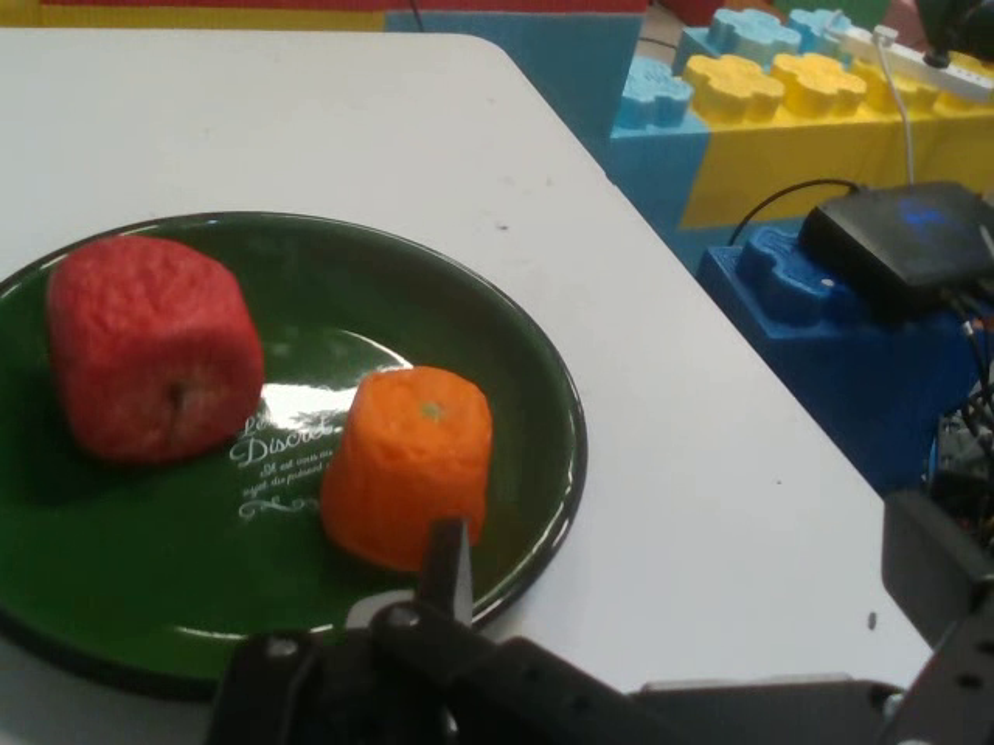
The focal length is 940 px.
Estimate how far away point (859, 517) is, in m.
0.383
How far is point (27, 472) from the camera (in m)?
0.319
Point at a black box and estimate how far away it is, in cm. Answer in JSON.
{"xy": [909, 233], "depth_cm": 93.9}
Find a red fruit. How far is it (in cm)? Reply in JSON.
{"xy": [149, 349], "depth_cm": 29.5}
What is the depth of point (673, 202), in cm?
126.7
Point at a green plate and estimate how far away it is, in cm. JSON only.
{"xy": [390, 286], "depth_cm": 40.7}
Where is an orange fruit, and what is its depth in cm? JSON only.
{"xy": [412, 463], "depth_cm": 29.4}
